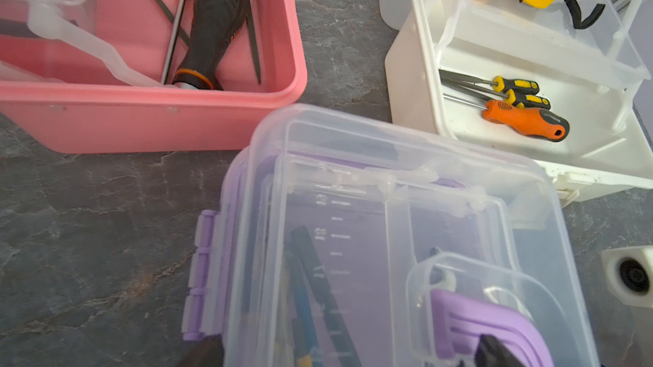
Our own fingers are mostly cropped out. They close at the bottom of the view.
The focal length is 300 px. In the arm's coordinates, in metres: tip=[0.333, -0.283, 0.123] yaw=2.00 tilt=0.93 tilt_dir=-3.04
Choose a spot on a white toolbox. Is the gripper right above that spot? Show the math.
White toolbox: pixel (606, 145)
Spot straight below the gripper: (272, 336)
Error right in the image ≈ 0.347 m
Error up in the image ≈ 0.176 m
Image right, in the arm's axes = (cos(yaw), sin(yaw)) = (cos(2.00), sin(2.00)) = (-0.416, 0.909)
Image up, in the arm's axes = (-sin(yaw), cos(yaw)) = (-0.909, -0.416)
Move = error right × image right + error up × image up = 0.347 × (-0.416, 0.909) + 0.176 × (-0.909, -0.416) = (-0.304, 0.242) m
New position = tip + move = (0.333, -0.283) + (-0.304, 0.242) = (0.029, -0.041) m
Distance to move = √((-0.304)² + 0.242²) = 0.389 m
Lined up (within 0.02 m)? 0.389 ≥ 0.02, so no
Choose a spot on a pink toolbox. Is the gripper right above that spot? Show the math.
Pink toolbox: pixel (88, 114)
Spot straight below the gripper: (272, 336)
Error right in the image ≈ -0.107 m
Error up in the image ≈ 0.095 m
Image right, in the arm's axes = (cos(yaw), sin(yaw)) = (cos(2.00), sin(2.00)) = (-0.416, 0.909)
Image up, in the arm's axes = (-sin(yaw), cos(yaw)) = (-0.909, -0.416)
Move = error right × image right + error up × image up = -0.107 × (-0.416, 0.909) + 0.095 × (-0.909, -0.416) = (-0.042, -0.137) m
New position = tip + move = (0.333, -0.283) + (-0.042, -0.137) = (0.291, -0.420) m
Distance to move = √((-0.042)² + (-0.137)²) = 0.143 m
Lined up (within 0.02 m)? 0.143 ≥ 0.02, so no
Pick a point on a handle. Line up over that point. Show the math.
Handle: pixel (535, 123)
Spot straight below the gripper: (272, 336)
Error right in the image ≈ 0.262 m
Error up in the image ≈ 0.192 m
Image right, in the arm's axes = (cos(yaw), sin(yaw)) = (cos(2.00), sin(2.00)) = (-0.416, 0.909)
Image up, in the arm's axes = (-sin(yaw), cos(yaw)) = (-0.909, -0.416)
Move = error right × image right + error up × image up = 0.262 × (-0.416, 0.909) + 0.192 × (-0.909, -0.416) = (-0.284, 0.158) m
New position = tip + move = (0.333, -0.283) + (-0.284, 0.158) = (0.049, -0.125) m
Distance to move = √((-0.284)² + 0.158²) = 0.325 m
Lined up already (within 0.02 m)? 0.325 ≥ 0.02, so no
